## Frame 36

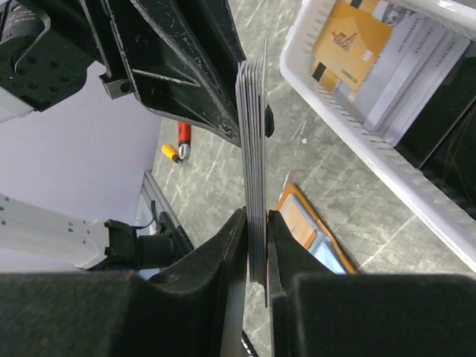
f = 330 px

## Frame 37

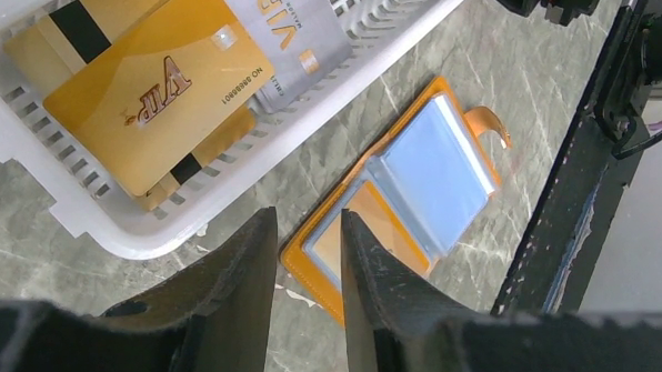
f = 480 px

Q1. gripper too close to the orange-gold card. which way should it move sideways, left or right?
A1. right

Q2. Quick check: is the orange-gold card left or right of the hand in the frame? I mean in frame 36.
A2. right

